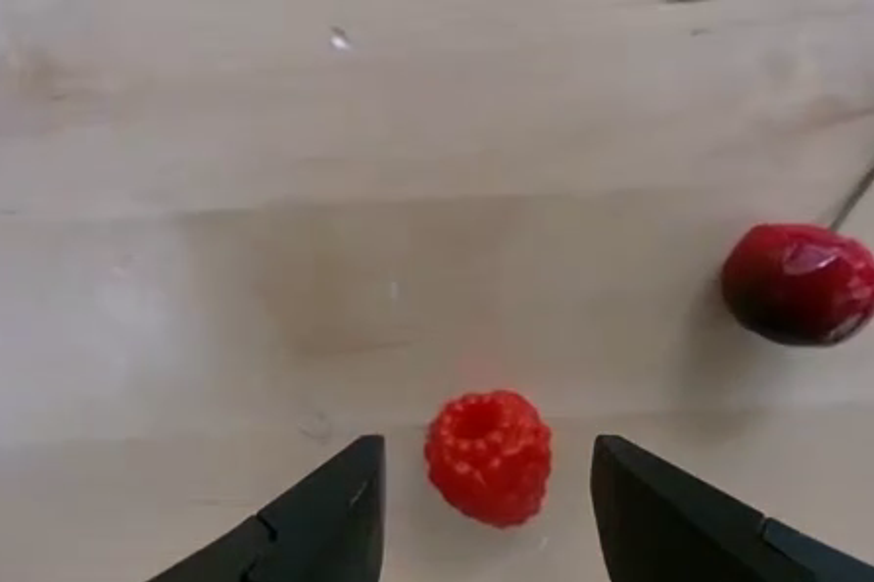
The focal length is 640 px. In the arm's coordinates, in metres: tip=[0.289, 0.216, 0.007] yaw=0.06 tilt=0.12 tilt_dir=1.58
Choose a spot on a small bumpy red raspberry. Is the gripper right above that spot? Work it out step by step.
Small bumpy red raspberry: at (486, 455)
Where the gripper would land: (501, 469)
Offset right in the image ≈ -0.003 m
Offset up in the image ≈ 0.003 m
Image right, in the arm's axes = (cos(yaw), sin(yaw)) = (cos(0.06), sin(0.06)) = (0.998, 0.060)
Image up, in the arm's axes = (-sin(yaw), cos(yaw)) = (-0.060, 0.998)
Move = offset right × image right + offset up × image up = -0.003 × (0.998, 0.060) + 0.003 × (-0.060, 0.998) = (-0.003, 0.003) m
New position = tip + move = (0.289, 0.216) + (-0.003, 0.003) = (0.286, 0.219) m
Distance to move = √((-0.003)² + 0.003²) = 0.004 m
Lined up (within 0.02 m)? 0.004 < 0.02, so yes
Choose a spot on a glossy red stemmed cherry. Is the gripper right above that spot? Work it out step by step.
Glossy red stemmed cherry: at (802, 281)
Where the gripper would land: (501, 469)
Offset right in the image ≈ 0.049 m
Offset up in the image ≈ 0.033 m
Image right, in the arm's axes = (cos(yaw), sin(yaw)) = (cos(0.06), sin(0.06)) = (0.998, 0.060)
Image up, in the arm's axes = (-sin(yaw), cos(yaw)) = (-0.060, 0.998)
Move = offset right × image right + offset up × image up = 0.049 × (0.998, 0.060) + 0.033 × (-0.060, 0.998) = (0.047, 0.036) m
New position = tip + move = (0.289, 0.216) + (0.047, 0.036) = (0.336, 0.252) m
Distance to move = √(0.047² + 0.036²) = 0.059 m
Lined up (within 0.02 m)? 0.059 ≥ 0.02, so no
